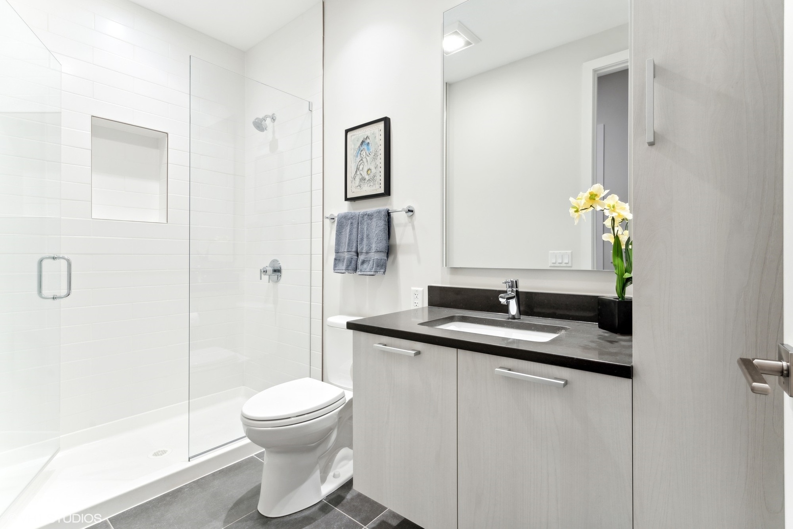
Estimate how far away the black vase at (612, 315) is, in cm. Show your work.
Endpoints: (615, 297), (615, 333)
Actual size ≈ 11.6 cm
Apparent size = 333 − 297 = 36 px
Focal length ≈ 350 px
Depth = focal length × actual size ÷ apparent size = 350 × 11.6 ÷ 36 = 112.8 cm
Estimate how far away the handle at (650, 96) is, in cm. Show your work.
Endpoints: (650, 58), (650, 145)
Actual size ≈ 17.5 cm
Apparent size = 145 − 58 = 87 px
Depth = focal length × actual size ÷ apparent size = 350 × 17.5 ÷ 87 = 70.4 cm
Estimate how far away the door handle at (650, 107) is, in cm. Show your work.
Endpoints: (649, 58), (650, 145)
Actual size ≈ 17.5 cm
Apparent size = √((650 − 649)² + (145 − 58)²) = 87 px
Depth = focal length × actual size ÷ apparent size = 350 × 17.5 ÷ 87 = 70.4 cm
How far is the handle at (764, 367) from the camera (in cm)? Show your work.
Endpoints: (737, 362), (792, 362)
Actual size ≈ 7.9 cm
Apparent size = 792 − 737 = 55 px
Depth = focal length × actual size ÷ apparent size = 350 × 7.9 ÷ 55 = 50.3 cm
